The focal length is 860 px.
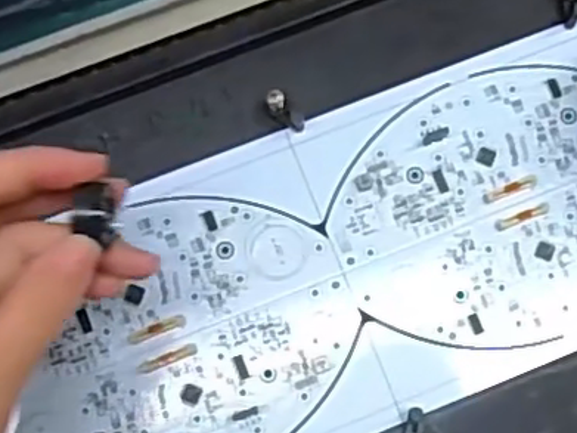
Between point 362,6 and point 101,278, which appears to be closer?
point 101,278

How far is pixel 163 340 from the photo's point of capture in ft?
1.17

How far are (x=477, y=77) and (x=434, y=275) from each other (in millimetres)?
89

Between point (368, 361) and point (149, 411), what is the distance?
9.1 centimetres

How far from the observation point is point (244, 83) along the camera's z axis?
0.38 meters

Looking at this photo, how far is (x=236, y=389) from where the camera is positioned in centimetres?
35.1

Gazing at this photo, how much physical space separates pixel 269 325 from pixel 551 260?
0.401 ft

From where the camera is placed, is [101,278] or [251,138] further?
[251,138]

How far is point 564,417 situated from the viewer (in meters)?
0.34

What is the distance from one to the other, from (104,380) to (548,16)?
247 millimetres

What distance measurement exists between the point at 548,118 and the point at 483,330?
9.7 cm

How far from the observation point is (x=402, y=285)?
0.36 m

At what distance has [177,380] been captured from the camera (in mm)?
352

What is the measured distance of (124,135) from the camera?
37.6 centimetres

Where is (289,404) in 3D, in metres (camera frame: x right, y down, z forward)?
(0.001, 0.077, 0.349)

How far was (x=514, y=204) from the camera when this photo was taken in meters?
0.36

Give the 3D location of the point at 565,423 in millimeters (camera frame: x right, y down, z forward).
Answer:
(115, 86, 342)

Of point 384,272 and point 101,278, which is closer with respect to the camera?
point 101,278

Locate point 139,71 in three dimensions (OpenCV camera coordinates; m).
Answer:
(-0.062, -0.061, 0.380)

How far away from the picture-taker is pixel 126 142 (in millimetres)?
376

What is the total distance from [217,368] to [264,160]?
3.56 inches
